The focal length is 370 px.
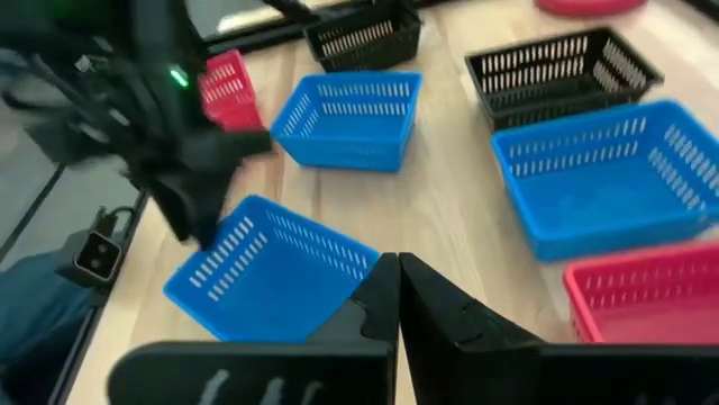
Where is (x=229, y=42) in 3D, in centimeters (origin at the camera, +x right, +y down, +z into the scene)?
(-24.0, -29.2, 65.7)

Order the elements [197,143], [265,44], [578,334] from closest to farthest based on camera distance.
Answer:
[197,143], [578,334], [265,44]

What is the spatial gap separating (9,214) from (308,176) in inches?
84.70

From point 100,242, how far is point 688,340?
1.671 feet

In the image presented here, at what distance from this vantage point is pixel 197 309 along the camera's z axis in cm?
28.8

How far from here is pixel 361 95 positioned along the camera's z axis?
0.441 metres

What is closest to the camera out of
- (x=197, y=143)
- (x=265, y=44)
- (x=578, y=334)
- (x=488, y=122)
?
(x=197, y=143)

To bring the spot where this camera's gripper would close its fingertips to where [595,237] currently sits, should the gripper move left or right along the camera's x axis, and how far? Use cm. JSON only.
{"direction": "right", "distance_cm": 15.6}

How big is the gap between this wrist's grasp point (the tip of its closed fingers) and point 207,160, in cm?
16.0

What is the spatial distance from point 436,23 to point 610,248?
17.08 inches

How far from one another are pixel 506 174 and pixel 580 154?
9.3 cm

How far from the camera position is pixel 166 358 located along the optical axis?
1.37 inches

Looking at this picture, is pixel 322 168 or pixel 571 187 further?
pixel 322 168

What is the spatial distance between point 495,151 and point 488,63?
15.5 centimetres

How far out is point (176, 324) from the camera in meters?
0.337

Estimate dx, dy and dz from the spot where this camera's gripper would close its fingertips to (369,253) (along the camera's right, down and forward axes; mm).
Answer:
(-6, 19, 167)

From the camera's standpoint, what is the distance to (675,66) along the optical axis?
400 mm

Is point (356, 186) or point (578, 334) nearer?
point (578, 334)

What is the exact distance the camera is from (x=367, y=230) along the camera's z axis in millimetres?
356

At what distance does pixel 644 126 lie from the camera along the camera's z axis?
1.024ft

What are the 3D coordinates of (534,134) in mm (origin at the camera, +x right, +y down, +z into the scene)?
(148, -60, 314)

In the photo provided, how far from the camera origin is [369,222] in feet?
1.186

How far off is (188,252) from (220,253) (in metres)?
0.087

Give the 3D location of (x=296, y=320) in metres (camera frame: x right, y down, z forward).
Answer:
(-0.057, 0.100, 0.313)

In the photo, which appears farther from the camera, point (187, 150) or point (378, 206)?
point (378, 206)

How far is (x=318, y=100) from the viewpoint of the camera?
18.16 inches

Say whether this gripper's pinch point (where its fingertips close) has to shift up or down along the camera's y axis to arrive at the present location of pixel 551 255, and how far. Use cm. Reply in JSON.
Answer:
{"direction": "down", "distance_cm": 2.3}
